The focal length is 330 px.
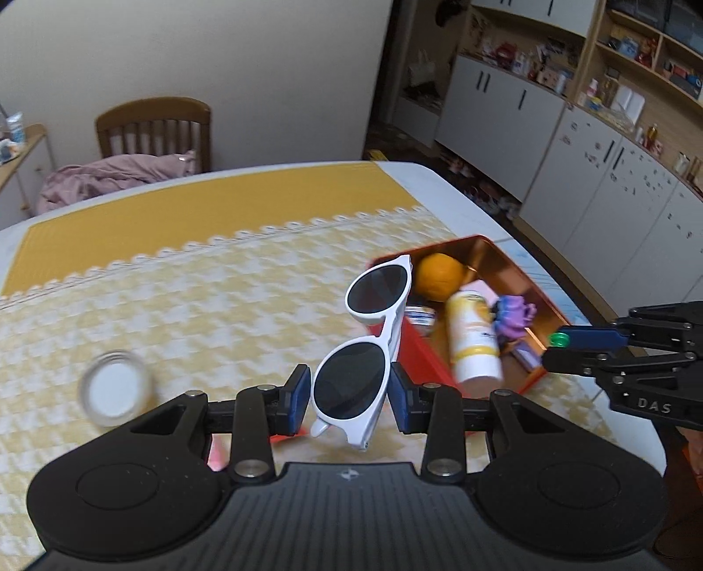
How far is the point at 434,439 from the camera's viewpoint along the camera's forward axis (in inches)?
2.84

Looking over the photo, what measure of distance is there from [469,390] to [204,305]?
0.913ft

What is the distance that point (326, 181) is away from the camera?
1.777 ft

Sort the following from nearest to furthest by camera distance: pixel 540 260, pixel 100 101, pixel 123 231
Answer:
pixel 123 231 < pixel 100 101 < pixel 540 260

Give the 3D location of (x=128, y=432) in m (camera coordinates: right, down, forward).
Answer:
(-0.055, 0.035, 0.063)

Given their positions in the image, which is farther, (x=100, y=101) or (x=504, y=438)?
(x=100, y=101)

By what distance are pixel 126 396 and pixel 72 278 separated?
21.9 centimetres

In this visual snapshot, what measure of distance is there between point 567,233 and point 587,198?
272 millimetres

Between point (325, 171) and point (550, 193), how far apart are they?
1.83 m

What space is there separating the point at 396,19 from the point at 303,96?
2205 mm

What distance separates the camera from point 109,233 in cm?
37.8

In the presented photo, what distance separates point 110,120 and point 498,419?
1231 millimetres

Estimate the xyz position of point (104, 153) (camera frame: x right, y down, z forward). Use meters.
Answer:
(-0.856, -0.486, 0.836)

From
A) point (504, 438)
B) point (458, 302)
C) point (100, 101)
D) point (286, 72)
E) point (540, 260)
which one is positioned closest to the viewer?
point (504, 438)

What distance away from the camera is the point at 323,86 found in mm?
1099

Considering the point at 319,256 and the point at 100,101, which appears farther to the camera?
the point at 100,101

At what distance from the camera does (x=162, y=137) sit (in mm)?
895

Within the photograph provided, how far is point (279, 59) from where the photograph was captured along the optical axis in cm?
94.4

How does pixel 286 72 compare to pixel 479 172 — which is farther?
pixel 479 172

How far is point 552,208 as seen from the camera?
1769 mm

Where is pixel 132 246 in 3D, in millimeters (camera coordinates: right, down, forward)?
(-290, -62, 369)

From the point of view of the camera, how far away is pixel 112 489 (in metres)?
0.04

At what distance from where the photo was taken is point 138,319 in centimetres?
30.1
